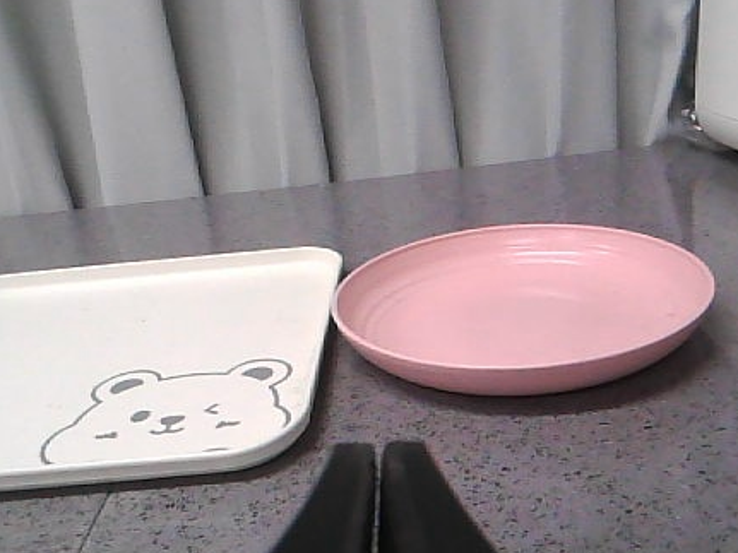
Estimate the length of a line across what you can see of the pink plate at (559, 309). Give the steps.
Real span ~ 18.7 cm
Edges: (333, 309), (704, 309)
Span in the image = 704 - 333 = 371 px
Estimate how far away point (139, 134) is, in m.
0.821
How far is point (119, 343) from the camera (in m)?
0.505
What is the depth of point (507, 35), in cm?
80.9
